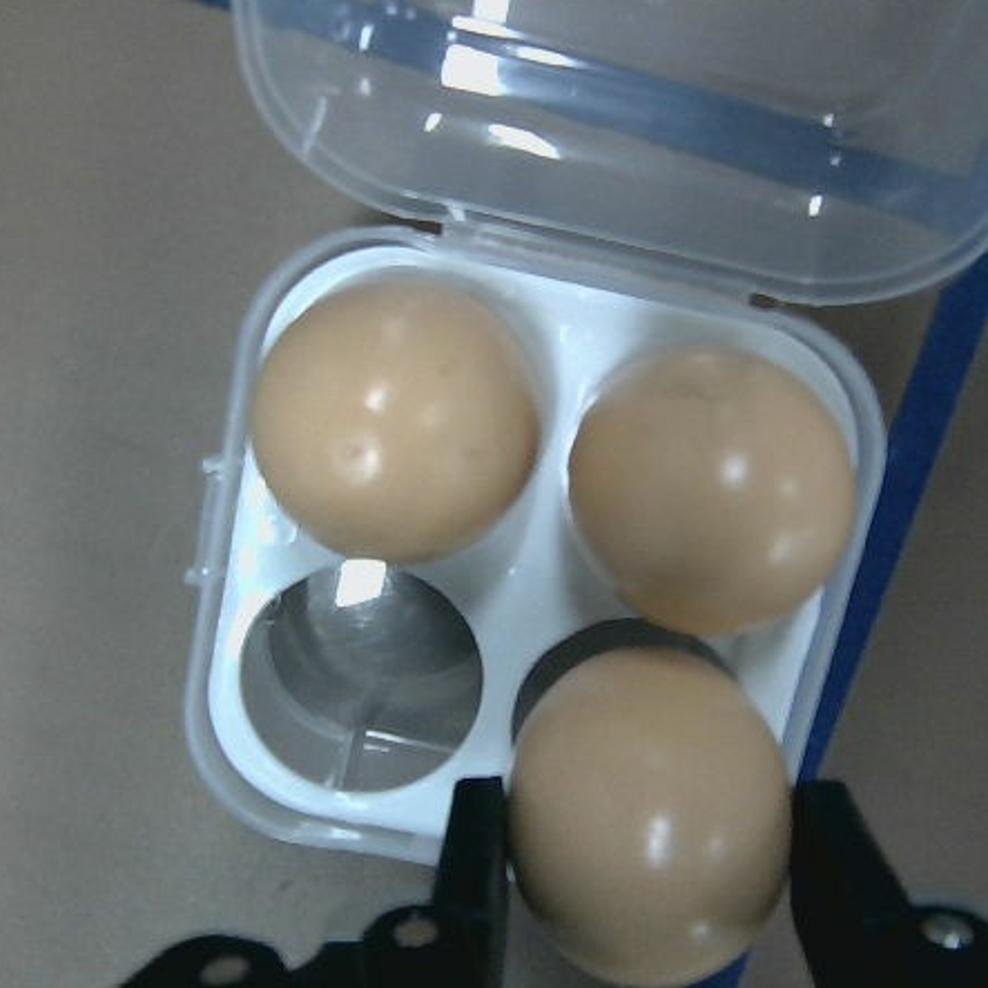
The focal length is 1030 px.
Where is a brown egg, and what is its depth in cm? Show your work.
Position in the image: (652, 815)
Endpoints: (507, 806), (788, 806)
Apparent size = 788 - 507 = 281 px
Real size ≈ 4.0 cm
Depth = focal length * real size / apparent size = 1030 * 4.0 / 281 = 14.7 cm
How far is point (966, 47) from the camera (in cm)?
18.0
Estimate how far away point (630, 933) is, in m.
0.135
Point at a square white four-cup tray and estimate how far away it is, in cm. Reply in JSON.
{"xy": [255, 708], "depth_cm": 17.8}
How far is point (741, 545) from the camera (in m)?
0.142
